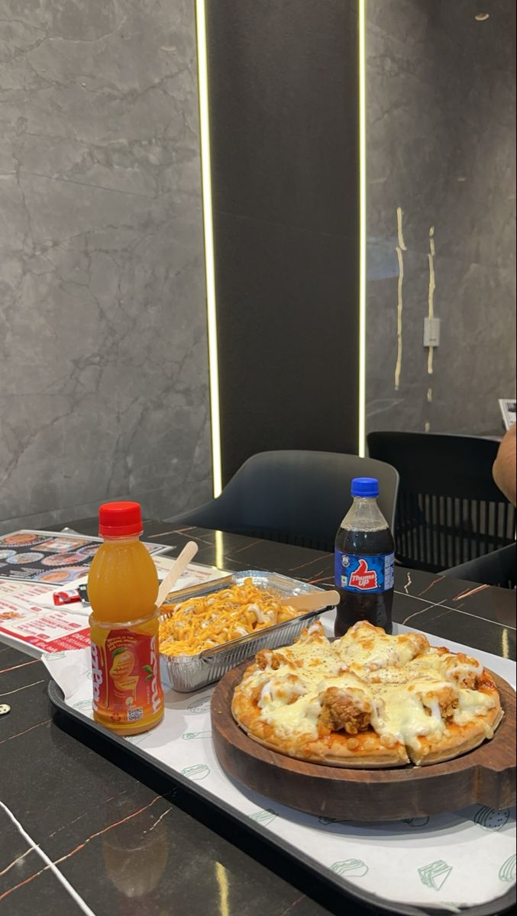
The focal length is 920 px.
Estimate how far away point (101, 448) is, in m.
1.651
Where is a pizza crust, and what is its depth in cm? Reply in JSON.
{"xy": [380, 682], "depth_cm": 63.3}
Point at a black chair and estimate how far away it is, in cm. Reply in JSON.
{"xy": [293, 496], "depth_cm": 154.0}
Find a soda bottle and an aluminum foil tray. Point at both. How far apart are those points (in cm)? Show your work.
Soda bottle: at (124, 624), depth ~ 67.1 cm
Aluminum foil tray: at (240, 646), depth ~ 74.0 cm
Offset in the image plane ~ 8.8 cm
Depth offset = 74.0 - 67.1 = 6.9 cm
Straight-line distance = sqrt(offset in the image plane**2 + depth offset**2) = sqrt(8.8**2 + 6.9**2) = 11.2 cm
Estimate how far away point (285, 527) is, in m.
1.538
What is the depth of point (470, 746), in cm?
57.3
